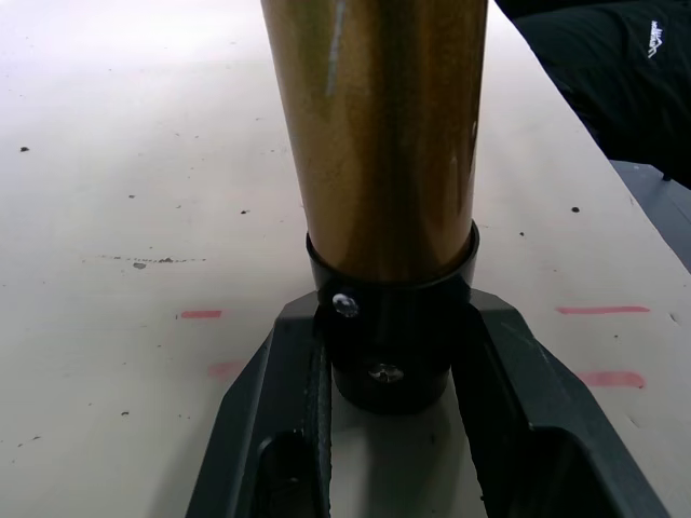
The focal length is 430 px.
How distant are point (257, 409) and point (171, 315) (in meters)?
0.064

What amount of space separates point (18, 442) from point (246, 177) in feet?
0.332

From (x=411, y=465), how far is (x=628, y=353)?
0.199ft

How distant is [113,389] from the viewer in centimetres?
10.0

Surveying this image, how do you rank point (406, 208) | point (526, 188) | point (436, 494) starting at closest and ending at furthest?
point (406, 208) → point (436, 494) → point (526, 188)

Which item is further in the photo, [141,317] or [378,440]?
[141,317]

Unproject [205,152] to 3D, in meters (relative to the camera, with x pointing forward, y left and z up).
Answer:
(0.167, 0.055, 0.042)

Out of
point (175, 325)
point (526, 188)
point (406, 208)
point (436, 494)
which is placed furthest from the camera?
point (526, 188)

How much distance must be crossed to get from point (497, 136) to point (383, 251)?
13.2 cm

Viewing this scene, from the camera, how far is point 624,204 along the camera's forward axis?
14.3 cm

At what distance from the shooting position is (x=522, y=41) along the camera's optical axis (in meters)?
0.248

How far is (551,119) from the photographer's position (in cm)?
18.3

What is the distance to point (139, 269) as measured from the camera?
0.127 metres

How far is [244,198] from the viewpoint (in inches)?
5.80

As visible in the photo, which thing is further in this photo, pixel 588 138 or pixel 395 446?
pixel 588 138

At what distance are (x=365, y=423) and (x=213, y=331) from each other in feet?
0.148

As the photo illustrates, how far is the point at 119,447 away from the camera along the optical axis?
0.296 feet

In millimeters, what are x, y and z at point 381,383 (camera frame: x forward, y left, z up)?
(83, -7, -24)

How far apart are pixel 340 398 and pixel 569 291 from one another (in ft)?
0.228

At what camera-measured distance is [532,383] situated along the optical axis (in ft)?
0.203

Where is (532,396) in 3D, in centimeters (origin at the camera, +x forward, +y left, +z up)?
(6.0, -2.7, -2.0)

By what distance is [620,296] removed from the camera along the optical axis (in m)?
0.115

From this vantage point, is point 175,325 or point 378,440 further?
point 175,325
